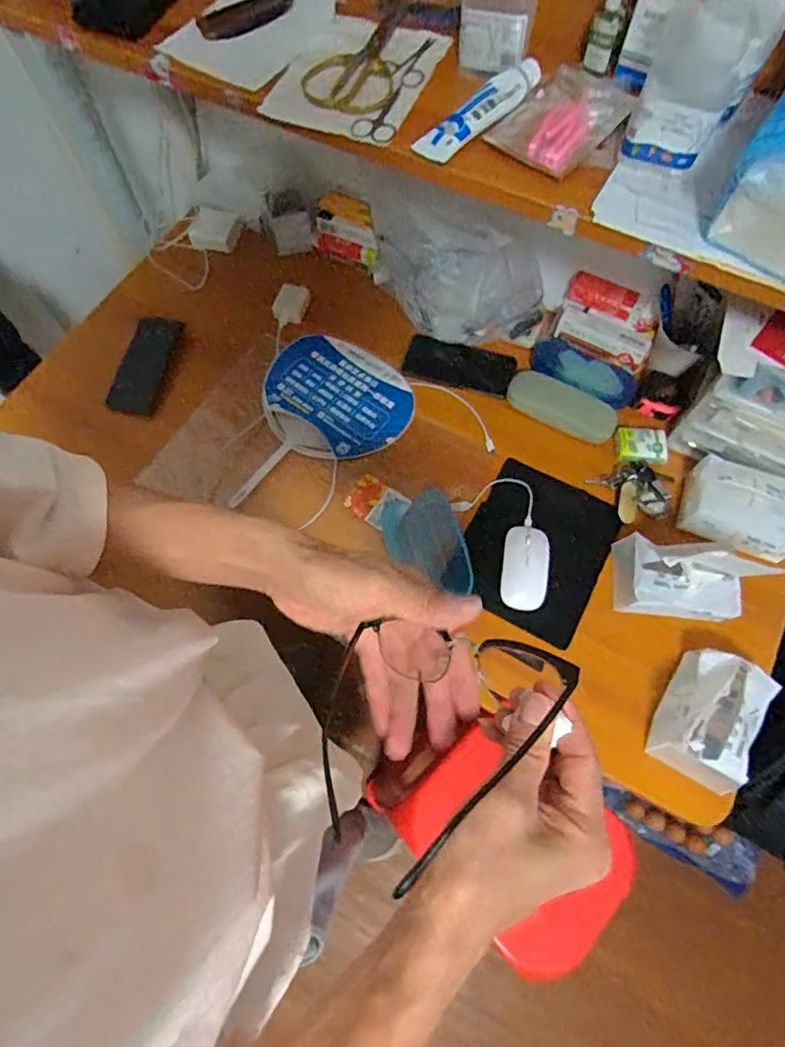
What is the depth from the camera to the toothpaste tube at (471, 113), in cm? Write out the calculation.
Opposite edges: (424, 159), (538, 62)
Physical size parallel to the image plane ≈ 13.3 cm
Size in pixels = √((538 − 424)² + (159 − 62)²) = 150 px
Focal length ≈ 540 px
Depth = focal length × physical size ÷ size in pixels = 540 × 13.3 ÷ 150 = 47.9 cm
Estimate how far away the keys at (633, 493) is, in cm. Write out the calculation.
Opposite edges: (585, 485), (665, 485)
Physical size parallel to the image plane ≈ 10.9 cm
Size in pixels = 665 − 585 = 80 px
Depth = focal length × physical size ÷ size in pixels = 540 × 10.9 ÷ 80 = 73.6 cm
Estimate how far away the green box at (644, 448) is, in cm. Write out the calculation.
Opposite edges: (614, 444), (668, 448)
Physical size parallel to the image plane ≈ 7.5 cm
Size in pixels = √((668 − 614)² + (448 − 444)²) = 54 px
Depth = focal length × physical size ÷ size in pixels = 540 × 7.5 ÷ 54 = 75.0 cm
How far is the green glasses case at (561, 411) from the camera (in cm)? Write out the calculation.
Opposite edges: (510, 383), (615, 432)
Physical size parallel to the image plane ≈ 16.7 cm
Size in pixels = √((615 − 510)² + (432 − 383)²) = 116 px
Depth = focal length × physical size ÷ size in pixels = 540 × 16.7 ÷ 116 = 77.7 cm
